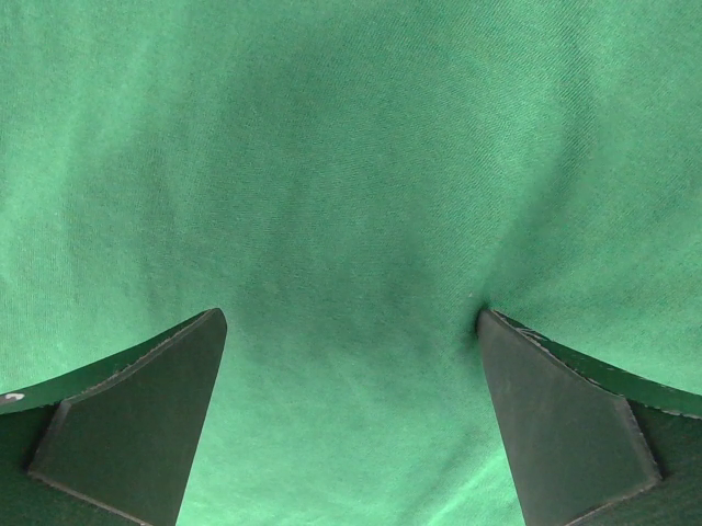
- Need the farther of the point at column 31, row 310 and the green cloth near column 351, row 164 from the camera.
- the point at column 31, row 310
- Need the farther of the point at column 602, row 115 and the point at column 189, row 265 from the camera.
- the point at column 189, row 265
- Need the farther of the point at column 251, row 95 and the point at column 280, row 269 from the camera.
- the point at column 280, row 269
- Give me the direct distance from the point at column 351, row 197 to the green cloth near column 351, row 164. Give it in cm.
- 1 cm
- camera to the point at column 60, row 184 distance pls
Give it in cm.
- 14 cm
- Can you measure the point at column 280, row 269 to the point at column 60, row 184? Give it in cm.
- 8 cm
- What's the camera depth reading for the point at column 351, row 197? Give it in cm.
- 13 cm
